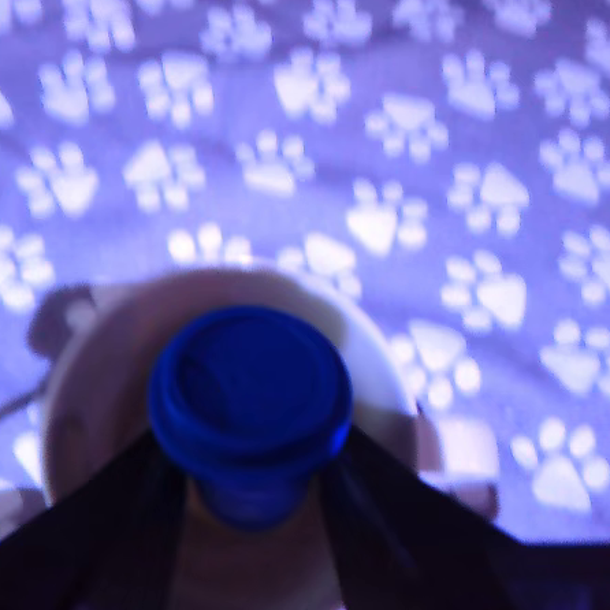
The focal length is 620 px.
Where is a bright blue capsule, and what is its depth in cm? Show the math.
Pixel: (250, 400)
Edges: (178, 333), (316, 471)
Apparent size = sqrt((316 - 178)^2 + (471 - 333)^2) = 195 px
Physical size ≈ 3.0 cm
Depth = focal length * physical size / apparent size = 620 * 3.0 / 195 = 9.5 cm
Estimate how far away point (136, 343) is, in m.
0.156
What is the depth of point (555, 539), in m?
0.202
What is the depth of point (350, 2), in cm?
28.9
